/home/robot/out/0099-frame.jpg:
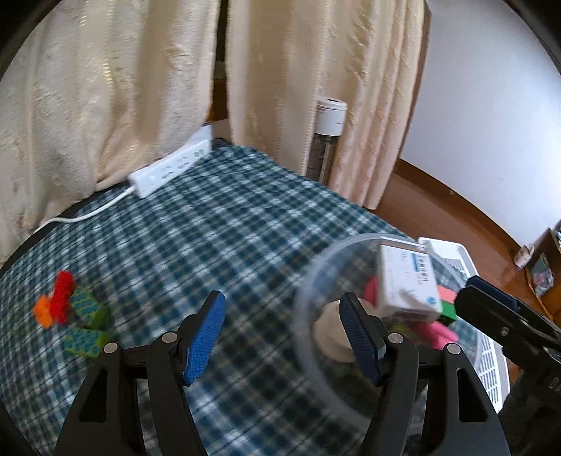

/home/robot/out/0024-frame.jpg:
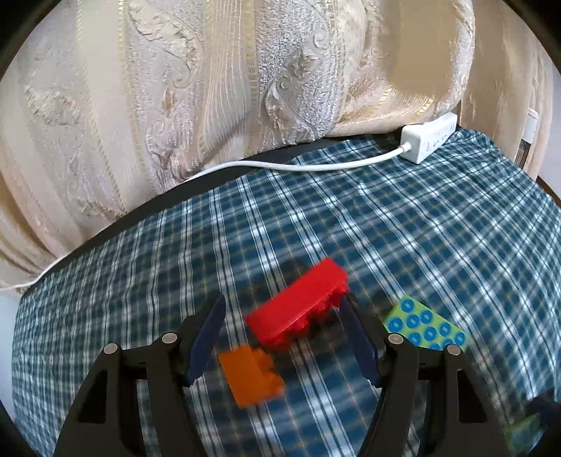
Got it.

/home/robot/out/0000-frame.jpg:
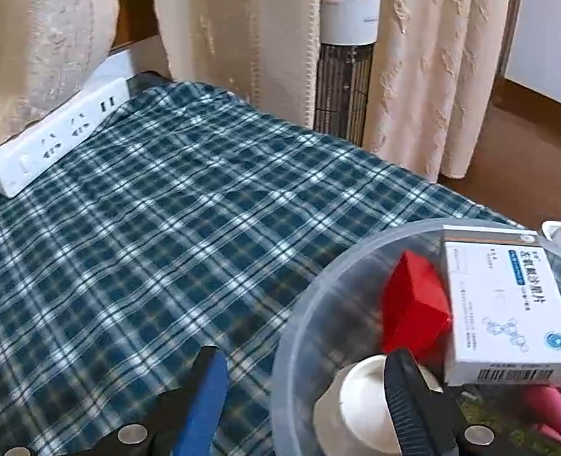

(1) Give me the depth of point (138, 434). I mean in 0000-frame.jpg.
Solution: 3.0 inches
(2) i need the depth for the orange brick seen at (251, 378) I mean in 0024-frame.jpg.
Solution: 3.7 inches
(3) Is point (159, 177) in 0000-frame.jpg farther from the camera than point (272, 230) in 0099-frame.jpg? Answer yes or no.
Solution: Yes
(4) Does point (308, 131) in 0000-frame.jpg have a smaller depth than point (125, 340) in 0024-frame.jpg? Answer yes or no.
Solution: No
